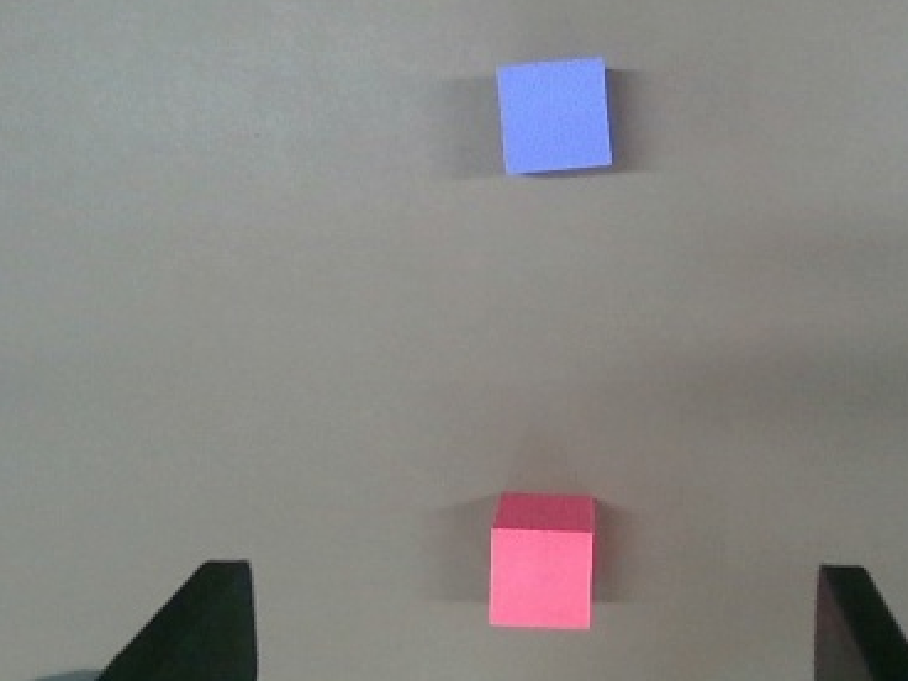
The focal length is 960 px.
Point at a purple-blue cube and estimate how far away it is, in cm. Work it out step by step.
Location: (553, 117)
Edge pixels: (498, 122), (616, 113)
Size in pixels = sqrt((616 - 498)^2 + (122 - 113)^2) = 118 px
Physical size: about 6.7 cm
Distance from the camera = focal length * physical size / size in pixels = 960 * 6.7 / 118 = 54.5 cm
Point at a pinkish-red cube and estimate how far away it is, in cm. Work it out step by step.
Location: (541, 558)
Edge pixels: (542, 494), (542, 627)
Size in pixels = 627 - 494 = 133 px
Physical size: about 8.0 cm
Distance from the camera = focal length * physical size / size in pixels = 960 * 8.0 / 133 = 57.7 cm
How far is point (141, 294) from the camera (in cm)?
60.6
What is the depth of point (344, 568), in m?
0.629
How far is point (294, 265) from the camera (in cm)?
60.4
